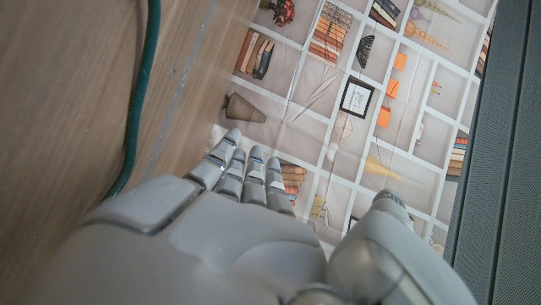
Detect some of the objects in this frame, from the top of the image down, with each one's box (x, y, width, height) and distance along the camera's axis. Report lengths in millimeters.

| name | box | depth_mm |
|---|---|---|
| green cable | [104, 0, 57, 199] | 187 |
| bookshelf print fabric sheet | [213, 0, 273, 244] | 622 |

